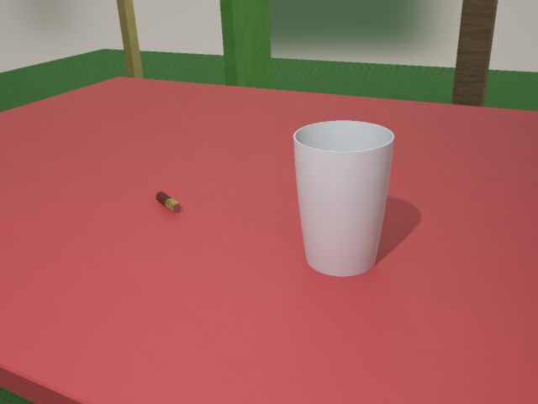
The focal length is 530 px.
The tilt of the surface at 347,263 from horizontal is 83°.
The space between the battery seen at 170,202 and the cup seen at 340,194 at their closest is 19.2 cm.
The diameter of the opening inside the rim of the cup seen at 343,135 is 9.5 cm.
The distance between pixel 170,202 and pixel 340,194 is 28.0 cm.
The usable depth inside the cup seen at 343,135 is 13.6 cm.
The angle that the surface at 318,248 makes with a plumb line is 7°.
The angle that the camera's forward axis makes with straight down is 65°.
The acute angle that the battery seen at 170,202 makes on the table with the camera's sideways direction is 54°.
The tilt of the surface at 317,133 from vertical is 1°.
